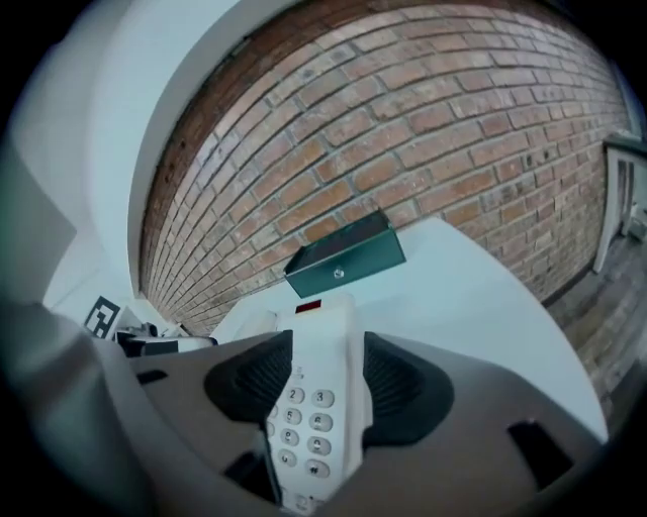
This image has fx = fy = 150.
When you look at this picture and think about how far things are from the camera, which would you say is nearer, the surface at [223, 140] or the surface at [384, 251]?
the surface at [384, 251]

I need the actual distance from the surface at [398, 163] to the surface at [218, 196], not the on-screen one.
536 millimetres

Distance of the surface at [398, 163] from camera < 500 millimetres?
yep

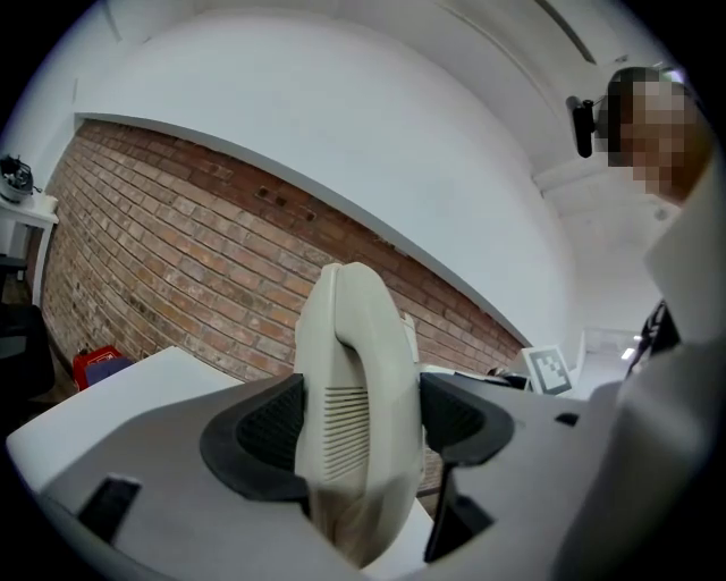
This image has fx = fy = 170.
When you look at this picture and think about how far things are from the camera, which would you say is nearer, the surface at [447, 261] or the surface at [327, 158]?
the surface at [327, 158]

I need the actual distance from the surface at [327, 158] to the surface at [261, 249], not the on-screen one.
364 millimetres

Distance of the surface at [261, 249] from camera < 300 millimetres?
nope

